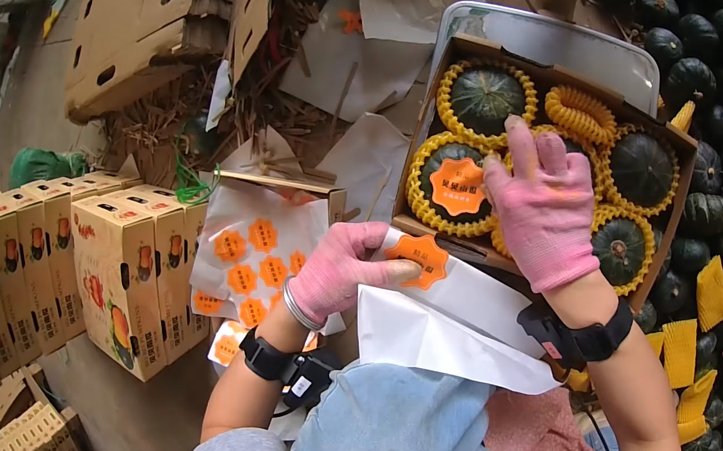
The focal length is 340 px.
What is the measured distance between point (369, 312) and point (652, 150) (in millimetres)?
338

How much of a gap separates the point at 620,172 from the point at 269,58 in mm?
514

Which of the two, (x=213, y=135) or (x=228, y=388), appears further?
(x=213, y=135)

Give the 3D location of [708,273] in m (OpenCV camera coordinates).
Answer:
(0.503, 0.052, 0.305)

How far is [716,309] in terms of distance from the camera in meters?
0.307

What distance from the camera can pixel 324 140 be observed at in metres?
0.549

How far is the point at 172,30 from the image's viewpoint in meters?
0.431

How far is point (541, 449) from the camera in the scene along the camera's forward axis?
0.331 m

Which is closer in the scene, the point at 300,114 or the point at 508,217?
the point at 508,217

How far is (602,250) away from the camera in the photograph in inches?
11.65

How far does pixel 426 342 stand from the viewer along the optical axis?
0.251m

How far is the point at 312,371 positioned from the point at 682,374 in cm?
57.4

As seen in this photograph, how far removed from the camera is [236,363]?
0.303 m

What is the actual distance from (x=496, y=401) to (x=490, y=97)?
1.177ft

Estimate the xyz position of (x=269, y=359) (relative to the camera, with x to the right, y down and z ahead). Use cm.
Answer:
(-9.1, 12.4, 30.0)

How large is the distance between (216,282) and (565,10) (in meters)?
0.714

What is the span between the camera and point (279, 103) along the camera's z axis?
53.6 centimetres

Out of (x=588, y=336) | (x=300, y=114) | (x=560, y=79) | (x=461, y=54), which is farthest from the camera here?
(x=300, y=114)

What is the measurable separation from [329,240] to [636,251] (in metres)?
0.322

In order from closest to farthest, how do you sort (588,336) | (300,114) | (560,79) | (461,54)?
(588,336), (560,79), (461,54), (300,114)

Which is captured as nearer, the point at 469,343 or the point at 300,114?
the point at 469,343

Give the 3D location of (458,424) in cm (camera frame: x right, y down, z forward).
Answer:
(6.2, 13.2, 19.4)

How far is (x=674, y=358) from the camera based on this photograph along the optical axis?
34.2 centimetres
